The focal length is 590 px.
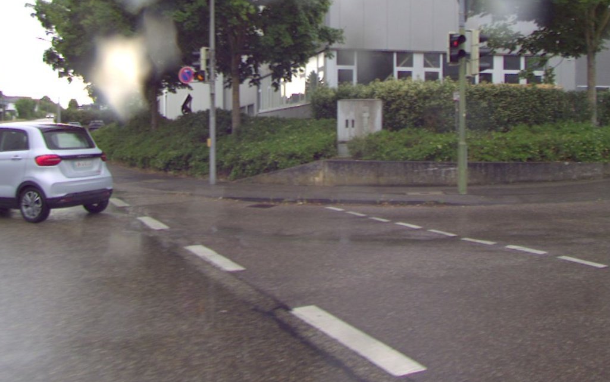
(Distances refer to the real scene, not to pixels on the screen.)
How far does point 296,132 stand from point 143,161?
6.96 meters

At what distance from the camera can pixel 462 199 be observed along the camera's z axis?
11034 millimetres

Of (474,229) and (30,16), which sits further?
(30,16)

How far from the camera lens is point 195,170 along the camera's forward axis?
671 inches

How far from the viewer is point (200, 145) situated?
18.1 metres

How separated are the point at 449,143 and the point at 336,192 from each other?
2676 millimetres

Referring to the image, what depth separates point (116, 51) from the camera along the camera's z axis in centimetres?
2155

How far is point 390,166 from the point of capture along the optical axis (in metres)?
13.3

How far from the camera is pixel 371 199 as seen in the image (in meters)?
11.2

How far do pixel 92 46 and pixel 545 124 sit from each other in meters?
16.0

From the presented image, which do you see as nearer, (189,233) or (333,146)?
(189,233)

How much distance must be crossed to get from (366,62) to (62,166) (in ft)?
64.4

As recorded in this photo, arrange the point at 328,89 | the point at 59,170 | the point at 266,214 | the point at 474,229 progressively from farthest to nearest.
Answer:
1. the point at 328,89
2. the point at 266,214
3. the point at 59,170
4. the point at 474,229

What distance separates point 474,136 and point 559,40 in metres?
3.44

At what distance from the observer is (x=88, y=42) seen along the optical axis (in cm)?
2171

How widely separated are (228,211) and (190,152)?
7520mm

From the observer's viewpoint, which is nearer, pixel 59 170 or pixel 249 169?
pixel 59 170

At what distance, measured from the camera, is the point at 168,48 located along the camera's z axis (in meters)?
18.5

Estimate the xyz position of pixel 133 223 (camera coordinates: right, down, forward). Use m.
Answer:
(-2.70, 0.48, 9.12)

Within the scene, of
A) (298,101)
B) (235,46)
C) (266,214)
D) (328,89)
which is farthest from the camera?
(298,101)

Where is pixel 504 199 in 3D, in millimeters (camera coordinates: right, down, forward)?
(3544, 119, 10971)

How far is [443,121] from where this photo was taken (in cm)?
1444

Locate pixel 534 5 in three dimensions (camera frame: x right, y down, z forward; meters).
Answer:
(5.12, -4.01, 13.44)
